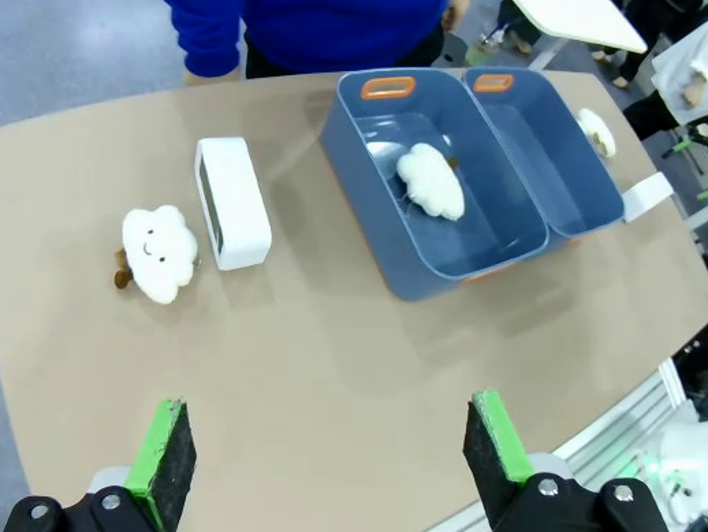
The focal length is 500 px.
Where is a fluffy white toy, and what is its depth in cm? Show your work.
Location: (427, 173)
Endpoints: (410, 151), (453, 220)
Size in the image = sqrt((453 - 410)^2 + (220 - 151)^2) = 81 px
Physical size: about 10.3 cm
Distance from the camera = focal length * physical size / size in the image = 500 * 10.3 / 81 = 63.6 cm
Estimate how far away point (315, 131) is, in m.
0.628
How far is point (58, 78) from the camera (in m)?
1.514
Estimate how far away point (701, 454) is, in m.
0.700
